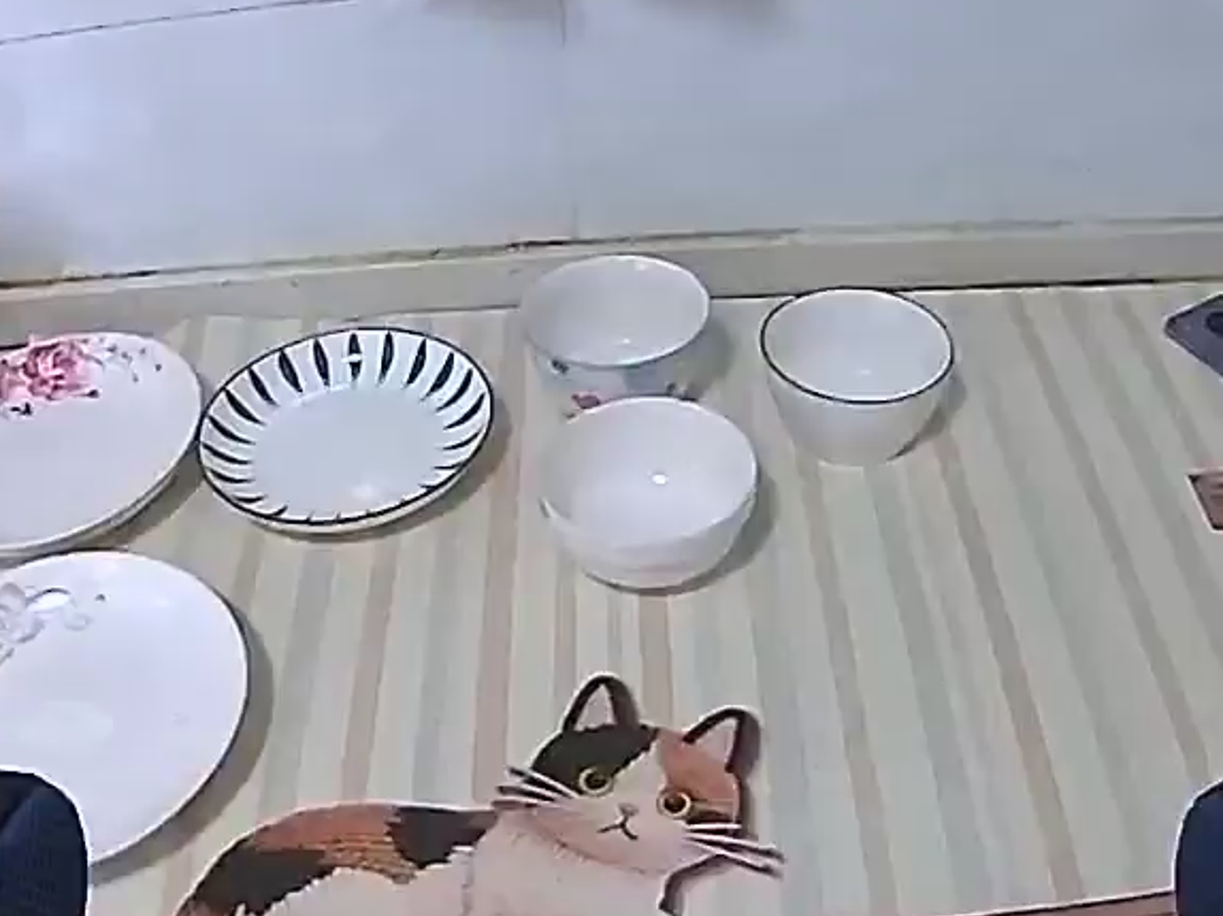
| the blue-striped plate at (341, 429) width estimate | 18 centimeters |
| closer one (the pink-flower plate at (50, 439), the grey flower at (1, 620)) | the grey flower |
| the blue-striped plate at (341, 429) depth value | 79 centimeters |
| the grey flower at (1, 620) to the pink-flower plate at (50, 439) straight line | 16 centimeters |
